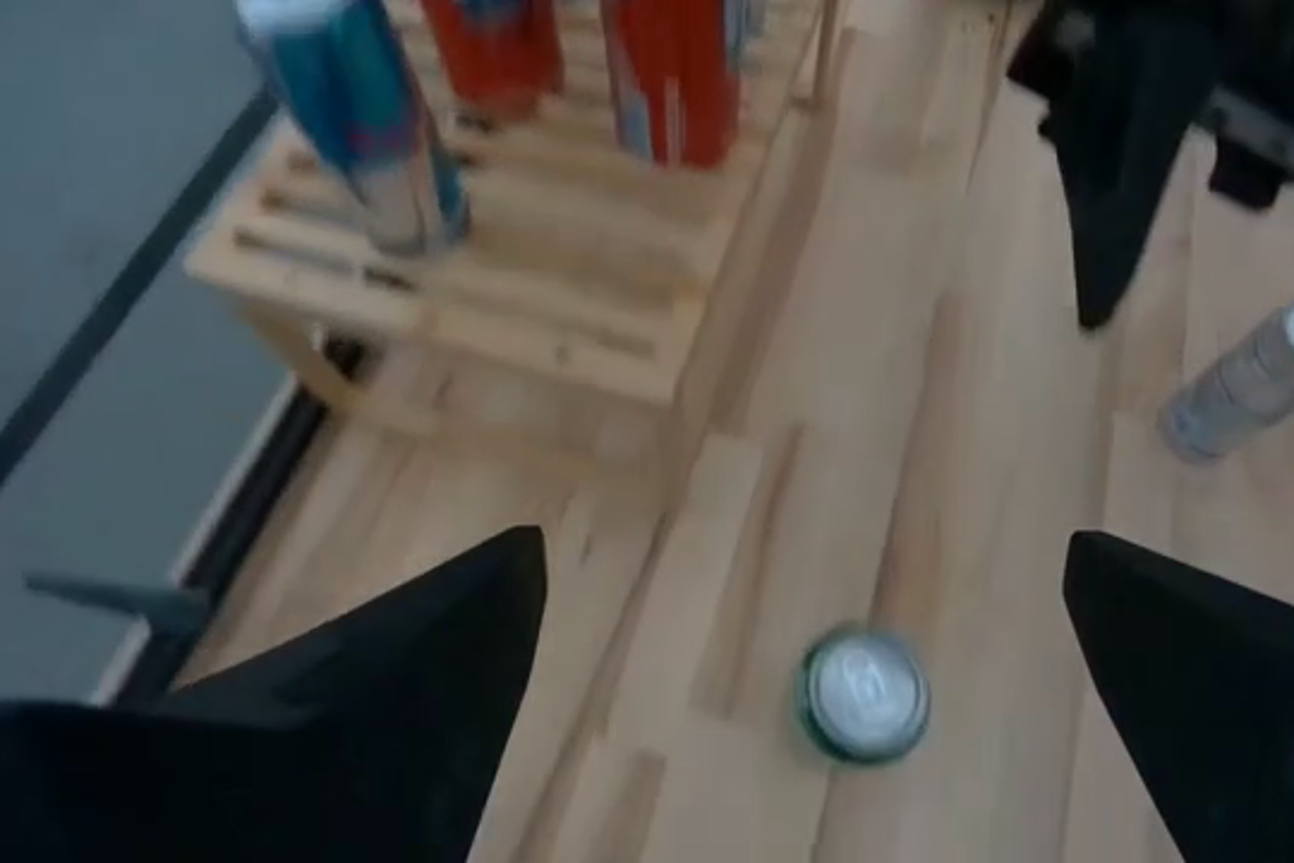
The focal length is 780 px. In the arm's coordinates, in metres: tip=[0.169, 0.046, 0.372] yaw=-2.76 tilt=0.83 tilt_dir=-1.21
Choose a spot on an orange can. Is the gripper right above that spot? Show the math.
Orange can: at (497, 34)
Where the gripper would land: (760, 777)
Gap right in the picture ~ -0.132 m
Gap up in the picture ~ 0.313 m
Picture right, in the arm's axes = (cos(yaw), sin(yaw)) = (cos(-2.76), sin(-2.76)) = (-0.928, -0.372)
Picture up, in the arm's axes = (-sin(yaw), cos(yaw)) = (0.372, -0.928)
Move = gap right * picture right + gap up * picture up = -0.132 * (-0.928, -0.372) + 0.313 * (0.372, -0.928) = (0.239, -0.241) m
Target = tip + move = (0.169, 0.046) + (0.239, -0.241) = (0.408, -0.195) m
Length of the move = sqrt(0.239**2 + (-0.241)**2) = 0.339 m
Lined up (within 0.02 m)? 0.339 >= 0.02, so no
